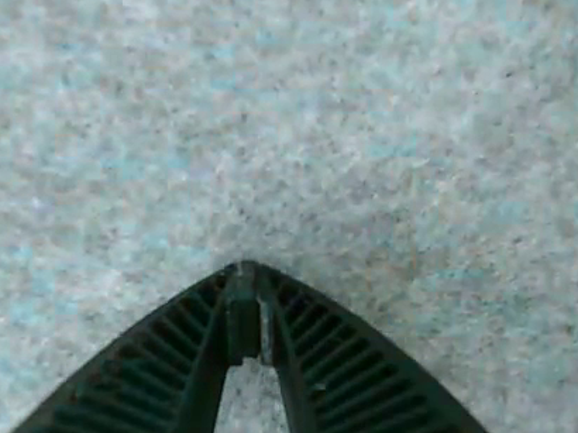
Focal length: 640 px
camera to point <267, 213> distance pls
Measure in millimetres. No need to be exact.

About 117 millimeters.

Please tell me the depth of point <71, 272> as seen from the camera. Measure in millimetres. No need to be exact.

About 119 millimeters.

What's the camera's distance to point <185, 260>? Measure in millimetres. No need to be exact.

About 119 millimeters.

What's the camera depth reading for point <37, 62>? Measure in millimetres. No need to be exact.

About 107 millimeters.

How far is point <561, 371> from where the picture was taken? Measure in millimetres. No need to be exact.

About 130 millimeters.

